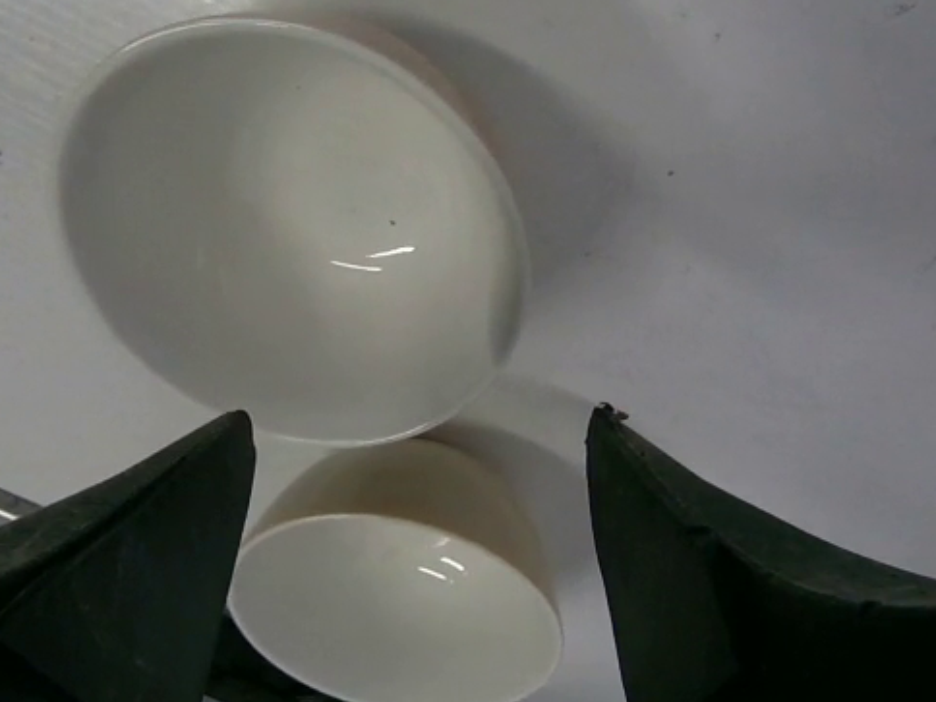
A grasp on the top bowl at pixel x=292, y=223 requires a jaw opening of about 11.1cm.
